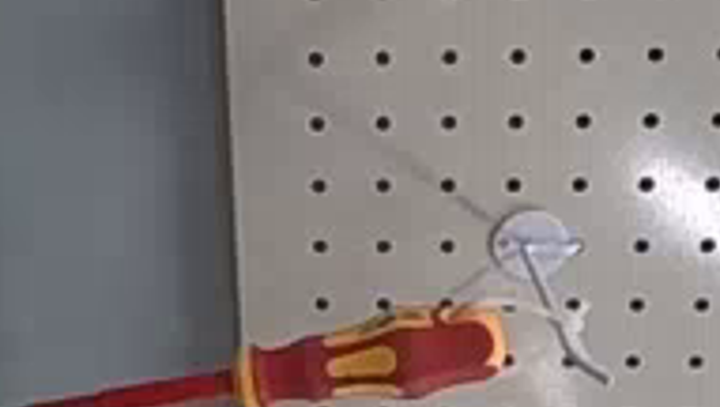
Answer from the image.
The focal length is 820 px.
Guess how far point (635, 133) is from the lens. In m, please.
0.364 meters or so.
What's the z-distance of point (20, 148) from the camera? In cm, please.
Estimated at 39.7 centimeters.
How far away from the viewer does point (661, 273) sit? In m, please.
The depth is 0.386 meters.
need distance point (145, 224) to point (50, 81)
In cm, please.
Around 8.5 centimeters, point to point.
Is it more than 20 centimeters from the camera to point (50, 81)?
Yes.
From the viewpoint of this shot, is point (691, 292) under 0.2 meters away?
No.
